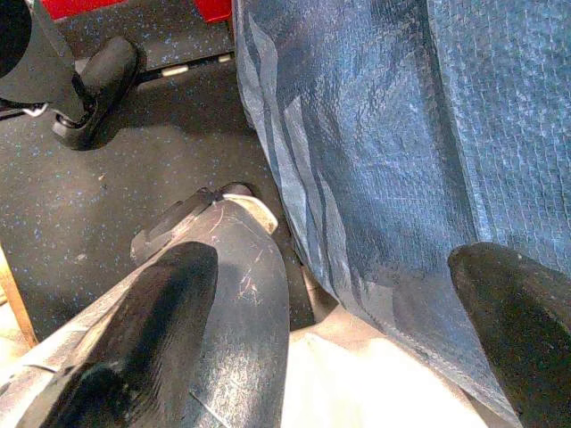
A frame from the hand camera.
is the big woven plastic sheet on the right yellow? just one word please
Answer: blue
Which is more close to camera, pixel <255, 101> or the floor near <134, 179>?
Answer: pixel <255, 101>
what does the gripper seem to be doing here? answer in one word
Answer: grasping
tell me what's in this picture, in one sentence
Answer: a wrist camera looks down past two dark gripper fingers at a crinkly blue woven plastic sheet or bag, with a dark speckled floor, a black shoe-like object and some scuffed grey and pale shapes beside it.
